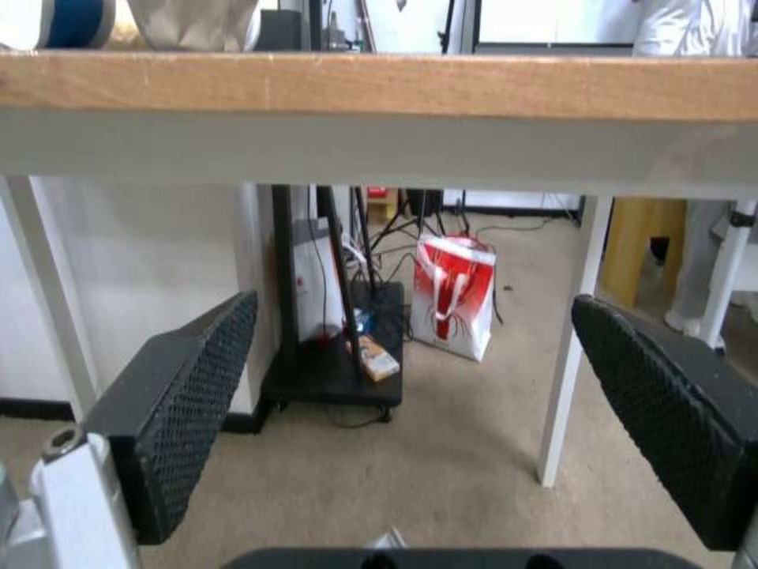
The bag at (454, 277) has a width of 0.28 m.
